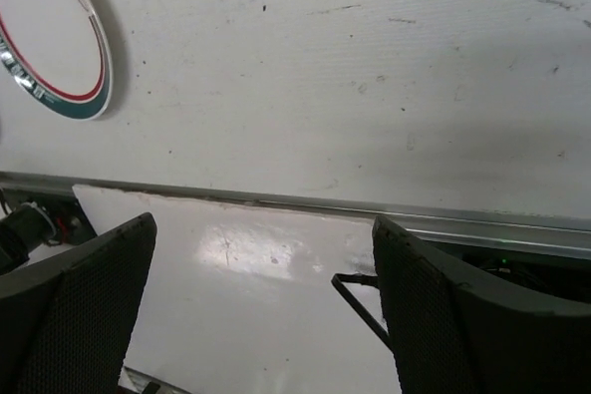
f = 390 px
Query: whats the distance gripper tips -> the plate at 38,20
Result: 38 centimeters
